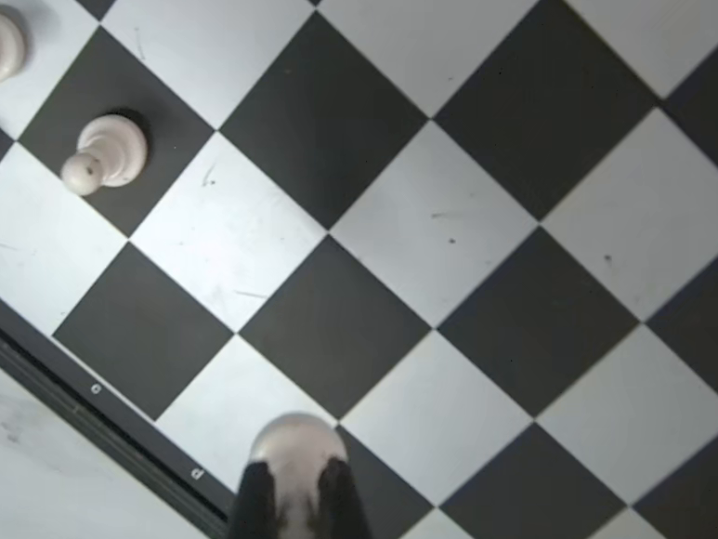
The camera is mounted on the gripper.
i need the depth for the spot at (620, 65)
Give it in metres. 0.141 metres
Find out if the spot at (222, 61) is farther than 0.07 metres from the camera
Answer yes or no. Yes
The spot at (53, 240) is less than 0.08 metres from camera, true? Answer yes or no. No
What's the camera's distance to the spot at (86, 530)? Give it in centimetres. 21.6 centimetres
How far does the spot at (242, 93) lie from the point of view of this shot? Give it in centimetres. 14.0 centimetres
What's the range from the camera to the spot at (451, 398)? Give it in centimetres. 17.3 centimetres
